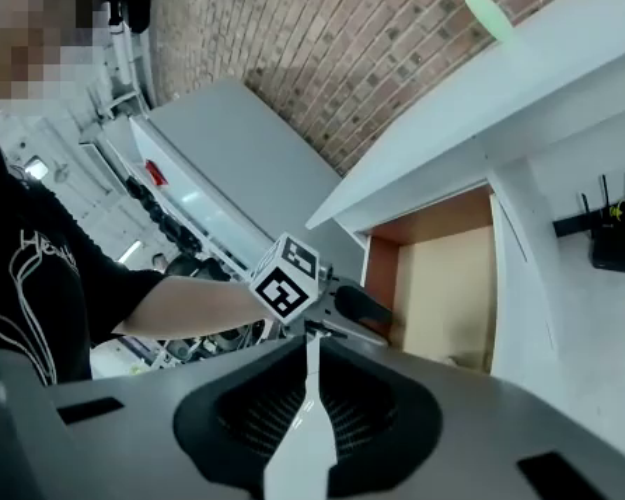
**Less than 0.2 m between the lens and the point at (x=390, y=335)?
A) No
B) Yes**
A) No

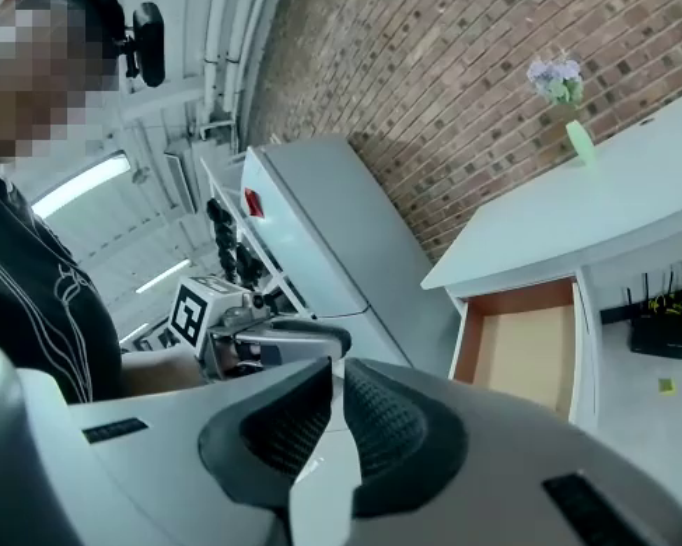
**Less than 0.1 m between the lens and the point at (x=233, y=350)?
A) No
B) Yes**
A) No

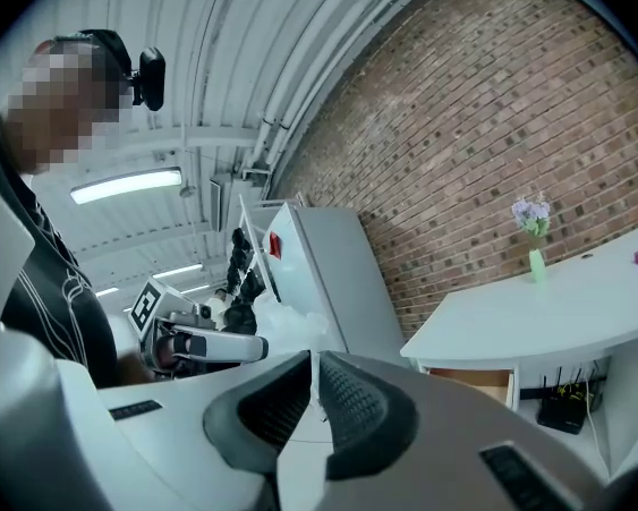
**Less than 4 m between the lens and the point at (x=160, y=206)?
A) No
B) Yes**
B) Yes

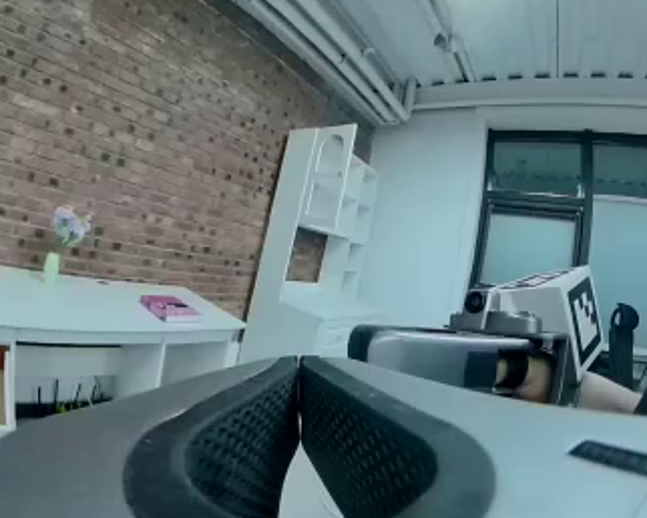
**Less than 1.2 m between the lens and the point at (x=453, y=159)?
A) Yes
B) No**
B) No

